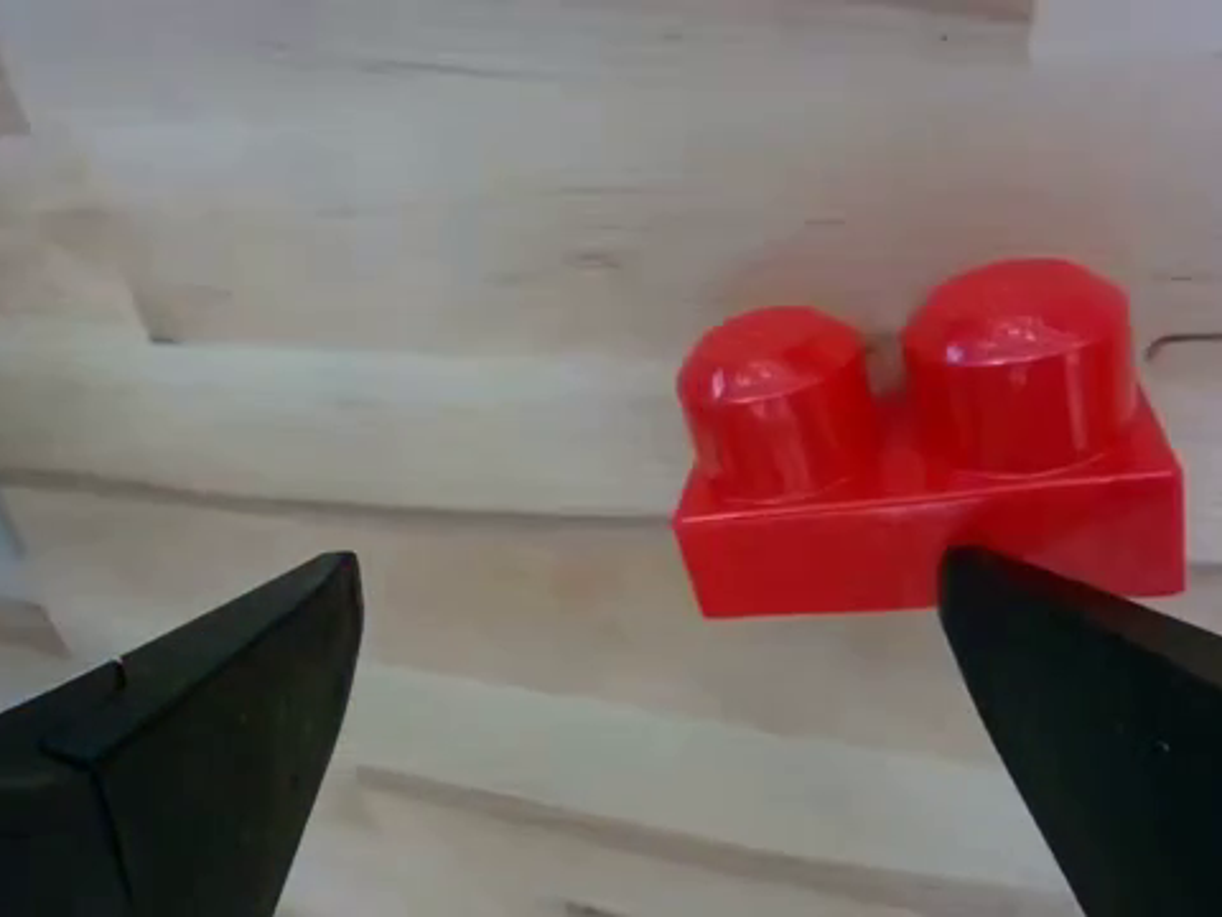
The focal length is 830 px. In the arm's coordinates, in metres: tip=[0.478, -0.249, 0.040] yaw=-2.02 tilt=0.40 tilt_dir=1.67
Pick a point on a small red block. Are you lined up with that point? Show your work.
Small red block: pixel (920, 447)
Where the gripper would land: (700, 538)
Error right in the image ≈ 0.027 m
Error up in the image ≈ 0.013 m
Image right, in the arm's axes = (cos(yaw), sin(yaw)) = (cos(-2.02), sin(-2.02)) = (-0.434, -0.901)
Image up, in the arm's axes = (-sin(yaw), cos(yaw)) = (0.901, -0.434)
Move = error right × image right + error up × image up = 0.027 × (-0.434, -0.901) + 0.013 × (0.901, -0.434) = (0.000, -0.030) m
Target = tip + move = (0.478, -0.249) + (0.000, -0.030) = (0.478, -0.279) m
Distance to move = √(0.000² + (-0.030)²) = 0.030 m
Lined up (within 0.02 m)? 0.030 ≥ 0.02, so no
